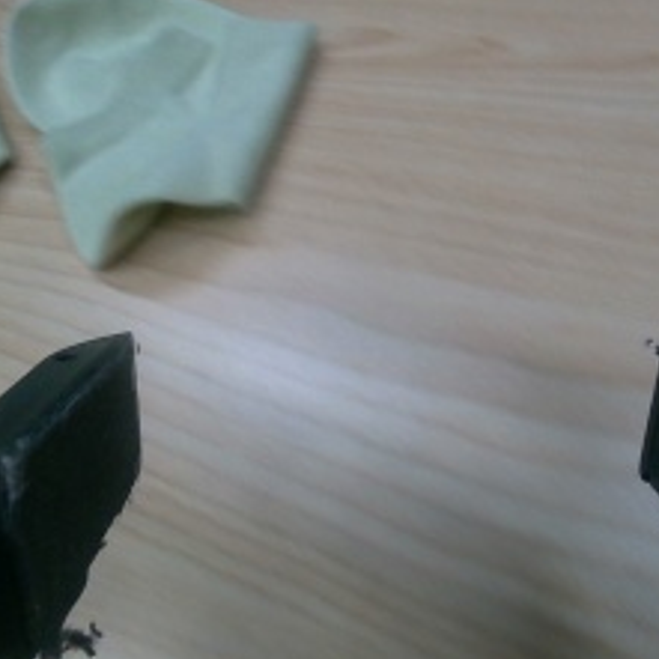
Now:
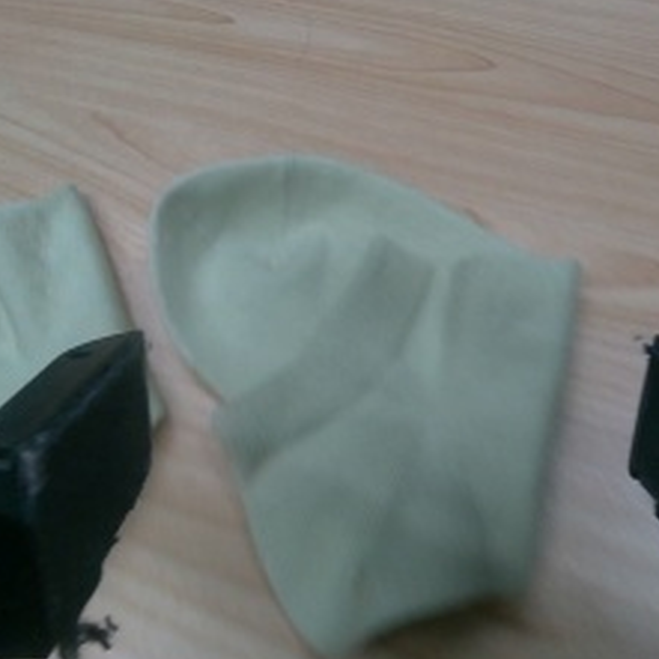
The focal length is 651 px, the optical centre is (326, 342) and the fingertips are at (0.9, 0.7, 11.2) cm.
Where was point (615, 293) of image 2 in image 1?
[350, 52]
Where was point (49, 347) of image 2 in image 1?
out of view
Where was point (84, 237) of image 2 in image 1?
out of view
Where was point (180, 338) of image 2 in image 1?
[25, 106]
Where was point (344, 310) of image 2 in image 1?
[144, 71]
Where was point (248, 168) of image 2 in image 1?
out of view
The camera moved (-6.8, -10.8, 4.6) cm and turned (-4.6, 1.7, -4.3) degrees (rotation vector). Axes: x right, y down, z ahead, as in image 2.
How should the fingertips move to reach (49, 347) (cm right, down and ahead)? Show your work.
Match in image 1: out of view, so can't triangulate
Depth by eye ~ 16.9 cm
Right of the camera = (x - centre x) * depth / focal length = (49 - 326) * 16.9 / 651 = -7.2 cm
Down from the camera = (y - centre y) * depth / focal length = (347 - 342) * 16.9 / 651 = 0.1 cm
From the fingertips = (right, down, depth) - fingertips = (-7.2, 0.1, 16.9) - (0.9, 0.7, 11.2) = (-8.1, -0.6, 5.7) cm
Between the fingers? no
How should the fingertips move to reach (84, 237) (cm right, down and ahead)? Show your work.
Match in image 1: out of view, so can't triangulate
Depth by eye ~ 18.6 cm
Right of the camera = (x - centre x) * depth / focal length = (84 - 326) * 18.6 / 651 = -6.9 cm
Down from the camera = (y - centre y) * depth / focal length = (237 - 342) * 18.6 / 651 = -3.0 cm
From the fingertips = (right, down, depth) - fingertips = (-6.9, -3.0, 18.6) - (0.9, 0.7, 11.2) = (-7.8, -3.7, 7.4) cm
Between the fingers? no
